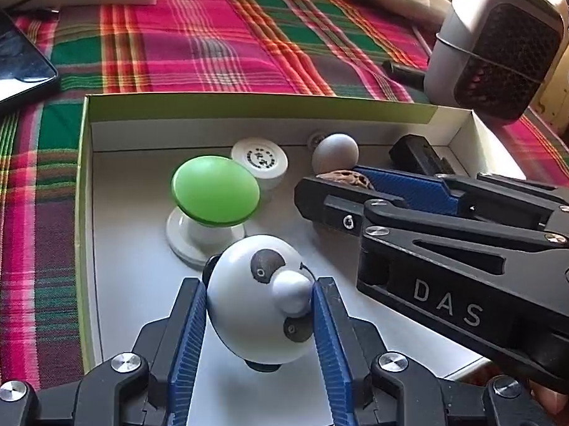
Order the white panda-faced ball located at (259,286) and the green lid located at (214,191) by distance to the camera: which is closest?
The white panda-faced ball
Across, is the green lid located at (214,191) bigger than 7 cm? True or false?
False
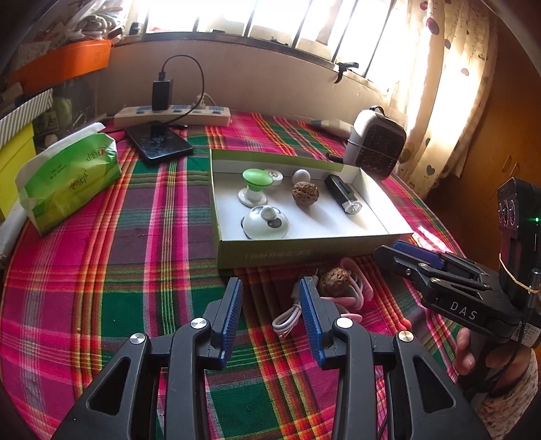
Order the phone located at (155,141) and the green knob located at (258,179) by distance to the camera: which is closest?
The green knob
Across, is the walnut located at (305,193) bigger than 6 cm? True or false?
False
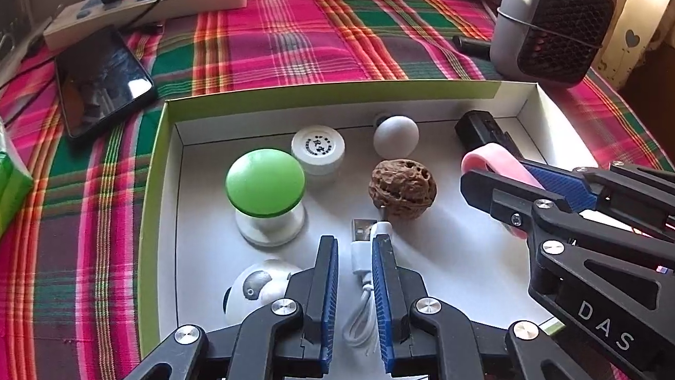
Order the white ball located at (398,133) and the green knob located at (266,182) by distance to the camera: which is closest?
The green knob
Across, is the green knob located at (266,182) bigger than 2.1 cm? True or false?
True
